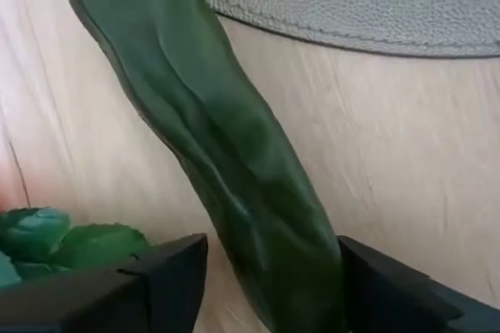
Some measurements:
Prompt: How far do I need to slide sideways to line up with the green cucumber-like vegetable seen at (221, 158)? Roughly is fine.
Response: Around 17 mm to the left.

Prompt: To get the green cucumber-like vegetable seen at (221, 158) straight ahead of the gripper, up or down in its camera view?
Response: Up from the camera's view.

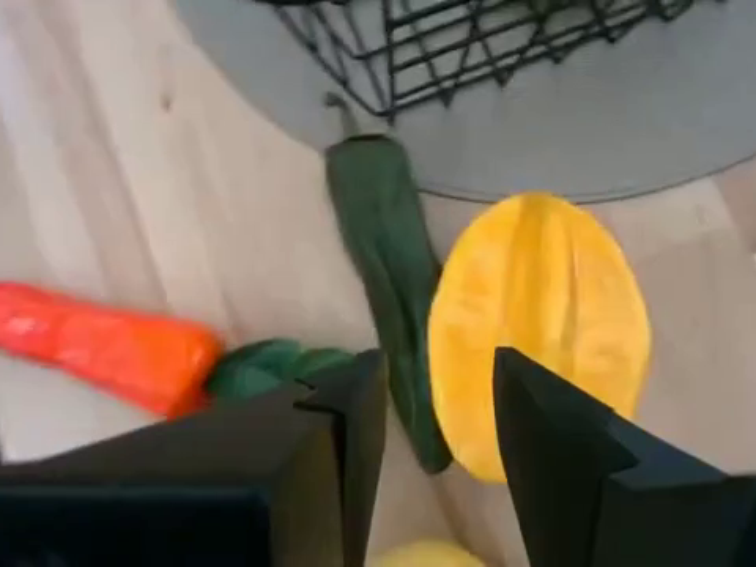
Prompt: How far do I need to slide sideways to line up with the squash seen at (539, 300)? Roughly is fine.
Response: Around 37 mm to the right.

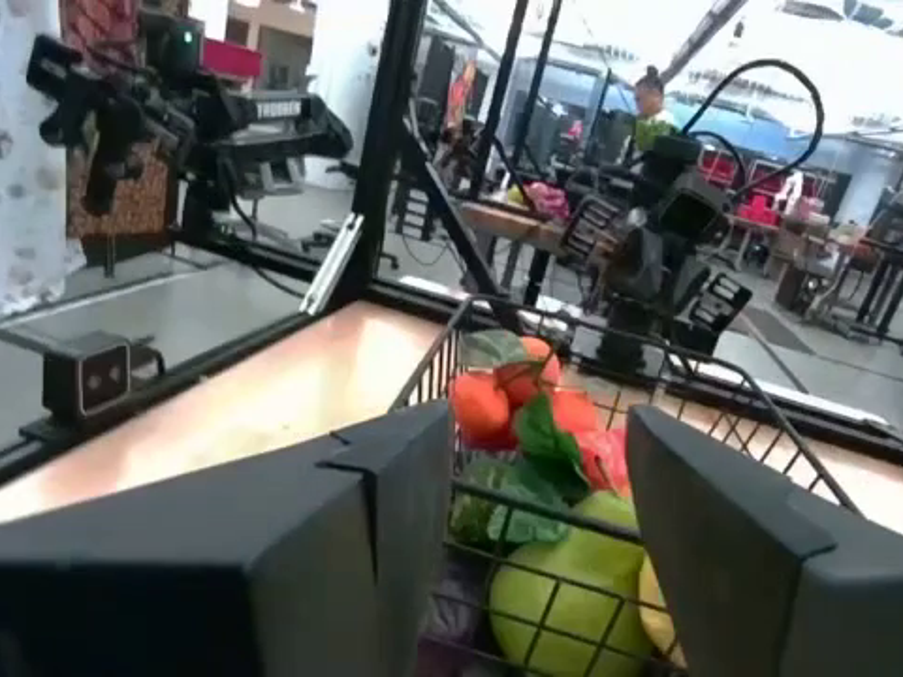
Prompt: How far do I need to slide sideways to line up with the green pear seen at (563, 593)? Roughly is fine.
Response: Around 28 mm to the right.

